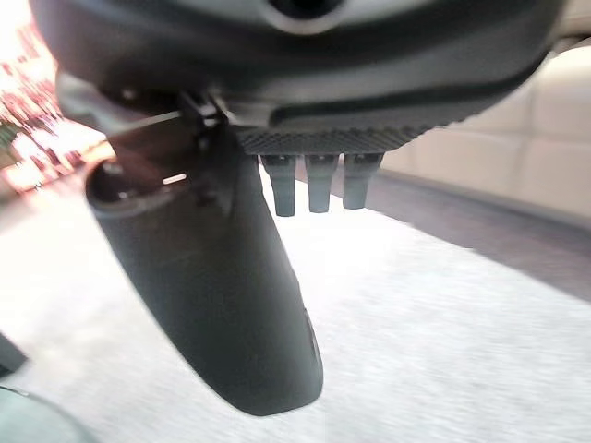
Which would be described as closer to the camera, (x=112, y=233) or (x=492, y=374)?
(x=112, y=233)

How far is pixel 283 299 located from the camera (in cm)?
8.1

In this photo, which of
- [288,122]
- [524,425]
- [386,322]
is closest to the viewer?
[288,122]

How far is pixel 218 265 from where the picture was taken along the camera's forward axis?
0.066 metres

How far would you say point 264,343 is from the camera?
80mm

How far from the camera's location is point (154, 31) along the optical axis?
0.042 metres

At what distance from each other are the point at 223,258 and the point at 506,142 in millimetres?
674

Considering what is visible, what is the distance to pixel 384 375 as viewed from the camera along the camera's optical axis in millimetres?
451

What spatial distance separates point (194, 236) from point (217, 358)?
0.127 ft

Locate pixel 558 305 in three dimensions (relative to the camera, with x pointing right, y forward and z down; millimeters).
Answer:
(436, 465, 131)

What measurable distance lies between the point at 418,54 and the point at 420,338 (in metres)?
0.531

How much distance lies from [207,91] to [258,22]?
1.6cm

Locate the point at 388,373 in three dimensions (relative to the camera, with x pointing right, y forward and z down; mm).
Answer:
(147, 452, 235)

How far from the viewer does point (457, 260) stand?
0.611 m

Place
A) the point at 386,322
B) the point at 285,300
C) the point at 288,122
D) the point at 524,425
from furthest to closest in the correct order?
the point at 386,322 > the point at 524,425 > the point at 285,300 > the point at 288,122

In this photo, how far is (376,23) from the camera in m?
0.041

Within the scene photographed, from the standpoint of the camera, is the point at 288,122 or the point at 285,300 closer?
the point at 288,122

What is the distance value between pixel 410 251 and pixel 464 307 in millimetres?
189

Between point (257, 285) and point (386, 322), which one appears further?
point (386, 322)

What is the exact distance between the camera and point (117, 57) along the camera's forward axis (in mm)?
46

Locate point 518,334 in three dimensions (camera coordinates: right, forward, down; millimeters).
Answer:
(353, 446, 171)

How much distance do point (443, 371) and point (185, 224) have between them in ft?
1.638

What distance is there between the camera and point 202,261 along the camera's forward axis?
0.065 meters
